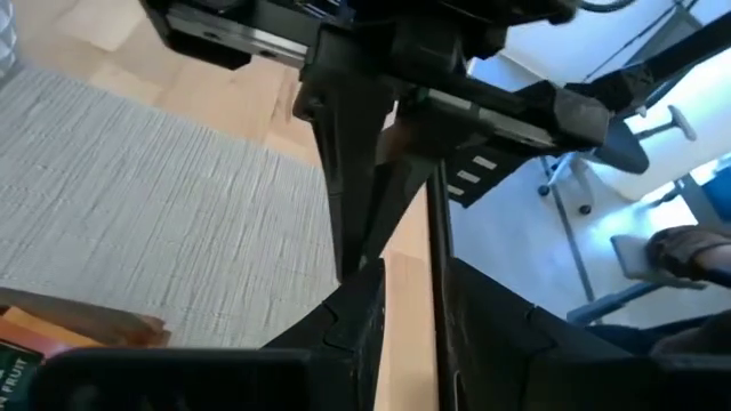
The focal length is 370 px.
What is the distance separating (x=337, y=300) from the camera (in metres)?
0.074

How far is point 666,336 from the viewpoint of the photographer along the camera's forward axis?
730mm

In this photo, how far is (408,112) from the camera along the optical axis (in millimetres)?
148

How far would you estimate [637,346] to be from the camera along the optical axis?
768 mm

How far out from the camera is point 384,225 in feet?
0.477

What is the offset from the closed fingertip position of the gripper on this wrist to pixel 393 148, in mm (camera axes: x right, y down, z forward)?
(0, -44, 42)

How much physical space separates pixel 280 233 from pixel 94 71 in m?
0.204

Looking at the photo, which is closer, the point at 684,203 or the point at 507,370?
the point at 507,370

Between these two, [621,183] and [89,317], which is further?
[621,183]

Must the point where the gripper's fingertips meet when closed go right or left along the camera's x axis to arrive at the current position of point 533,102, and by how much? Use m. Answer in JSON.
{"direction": "right", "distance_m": 0.057}

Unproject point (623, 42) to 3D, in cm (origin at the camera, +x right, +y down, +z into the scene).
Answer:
(190.1, -124.6, 273.3)

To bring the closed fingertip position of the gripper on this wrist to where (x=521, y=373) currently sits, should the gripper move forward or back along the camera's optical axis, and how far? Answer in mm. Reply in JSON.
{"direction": "back", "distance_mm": 52}

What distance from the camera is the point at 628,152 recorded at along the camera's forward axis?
88.95 inches

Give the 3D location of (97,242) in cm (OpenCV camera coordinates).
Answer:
(-17.5, 2.2, 23.7)

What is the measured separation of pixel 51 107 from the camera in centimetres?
26.9

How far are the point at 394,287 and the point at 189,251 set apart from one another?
0.570 ft

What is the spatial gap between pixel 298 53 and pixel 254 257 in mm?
186

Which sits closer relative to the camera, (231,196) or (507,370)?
(507,370)

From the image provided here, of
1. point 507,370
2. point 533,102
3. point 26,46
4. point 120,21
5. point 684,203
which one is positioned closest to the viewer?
point 507,370

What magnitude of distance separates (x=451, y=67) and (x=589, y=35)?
11.011 feet

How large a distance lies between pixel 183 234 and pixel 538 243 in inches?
82.40

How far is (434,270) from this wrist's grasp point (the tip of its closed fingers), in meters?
0.276

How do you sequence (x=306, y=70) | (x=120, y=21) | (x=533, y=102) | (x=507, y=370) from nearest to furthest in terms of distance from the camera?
(x=507, y=370) → (x=306, y=70) → (x=533, y=102) → (x=120, y=21)

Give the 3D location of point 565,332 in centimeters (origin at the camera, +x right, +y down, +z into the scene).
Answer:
(3.4, 2.1, 6.3)

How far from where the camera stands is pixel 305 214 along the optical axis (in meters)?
0.331

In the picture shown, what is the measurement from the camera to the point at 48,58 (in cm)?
28.8

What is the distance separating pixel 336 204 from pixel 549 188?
2.638m
